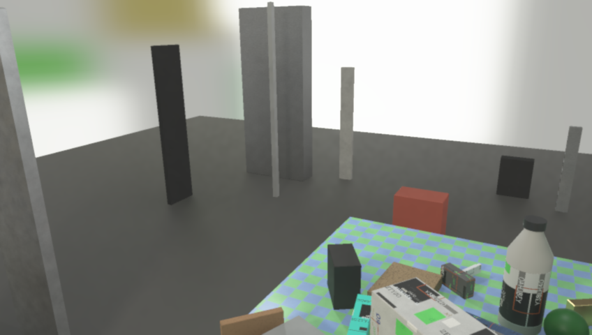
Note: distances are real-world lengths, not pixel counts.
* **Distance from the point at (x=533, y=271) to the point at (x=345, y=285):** 27.8 cm
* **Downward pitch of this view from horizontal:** 17 deg
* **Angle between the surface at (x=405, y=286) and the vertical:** 90 deg
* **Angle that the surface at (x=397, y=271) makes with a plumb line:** 90 deg
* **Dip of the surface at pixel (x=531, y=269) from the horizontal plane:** 90 deg
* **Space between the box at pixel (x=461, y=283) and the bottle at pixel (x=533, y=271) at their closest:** 5.3 cm
